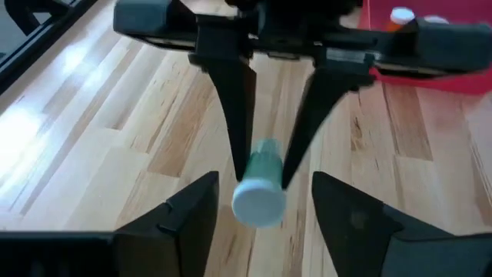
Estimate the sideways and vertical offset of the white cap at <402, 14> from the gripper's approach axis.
right 0.189 m; up 0.100 m
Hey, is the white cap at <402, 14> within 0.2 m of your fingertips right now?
no
